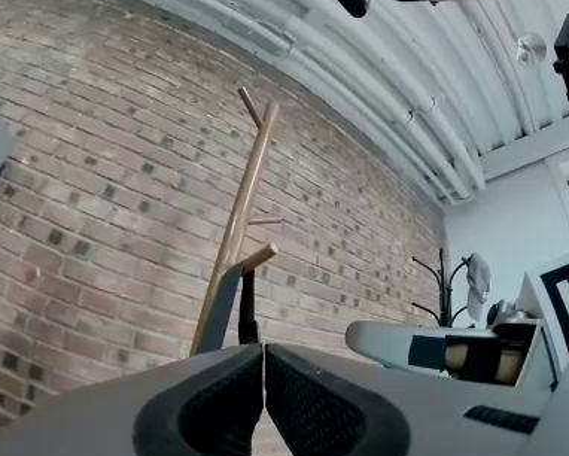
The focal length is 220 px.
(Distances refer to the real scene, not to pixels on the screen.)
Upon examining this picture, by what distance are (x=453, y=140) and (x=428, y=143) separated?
0.582 feet

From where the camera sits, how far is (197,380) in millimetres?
66

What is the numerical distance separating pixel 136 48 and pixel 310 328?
1.311 m

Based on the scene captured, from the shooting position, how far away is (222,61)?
35.83 inches

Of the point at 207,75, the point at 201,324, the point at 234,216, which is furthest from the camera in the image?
the point at 207,75

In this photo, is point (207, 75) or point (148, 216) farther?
point (207, 75)

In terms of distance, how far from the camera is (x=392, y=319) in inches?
42.53

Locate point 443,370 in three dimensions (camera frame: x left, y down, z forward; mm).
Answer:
(-95, 82, 105)

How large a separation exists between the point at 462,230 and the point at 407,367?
7.707 feet

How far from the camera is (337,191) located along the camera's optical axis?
3.535ft

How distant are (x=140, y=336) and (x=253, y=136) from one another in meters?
0.804

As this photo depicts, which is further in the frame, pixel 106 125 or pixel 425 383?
pixel 106 125

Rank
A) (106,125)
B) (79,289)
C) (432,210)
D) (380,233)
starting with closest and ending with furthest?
(79,289) → (106,125) → (380,233) → (432,210)

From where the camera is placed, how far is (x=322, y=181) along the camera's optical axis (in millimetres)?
1036

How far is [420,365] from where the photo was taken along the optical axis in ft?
0.367

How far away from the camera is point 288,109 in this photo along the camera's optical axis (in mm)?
1061

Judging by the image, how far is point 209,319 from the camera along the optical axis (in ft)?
0.840

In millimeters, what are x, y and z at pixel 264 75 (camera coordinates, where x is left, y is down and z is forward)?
(92, -801, 1050)

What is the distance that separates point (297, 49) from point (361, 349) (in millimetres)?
1337

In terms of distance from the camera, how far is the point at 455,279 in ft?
5.728

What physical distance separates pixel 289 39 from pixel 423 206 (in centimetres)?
155.7

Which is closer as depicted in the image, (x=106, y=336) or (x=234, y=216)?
(x=234, y=216)

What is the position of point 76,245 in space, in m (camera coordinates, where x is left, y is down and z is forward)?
(0.525, 0.040, 0.435)
